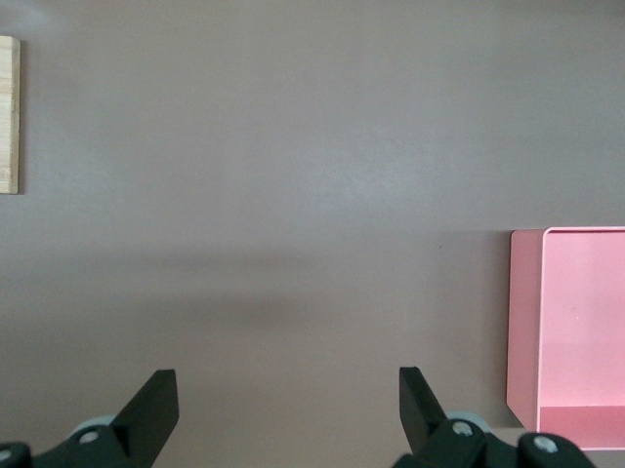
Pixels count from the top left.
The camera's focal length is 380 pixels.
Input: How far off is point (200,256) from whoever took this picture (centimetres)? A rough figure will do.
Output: 61
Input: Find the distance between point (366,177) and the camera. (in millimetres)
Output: 605
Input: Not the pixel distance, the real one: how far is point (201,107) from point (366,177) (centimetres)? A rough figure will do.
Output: 28
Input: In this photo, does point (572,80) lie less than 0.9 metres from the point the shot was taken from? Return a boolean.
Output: true
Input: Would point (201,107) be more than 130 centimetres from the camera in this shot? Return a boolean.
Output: false
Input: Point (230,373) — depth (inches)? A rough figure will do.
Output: 24
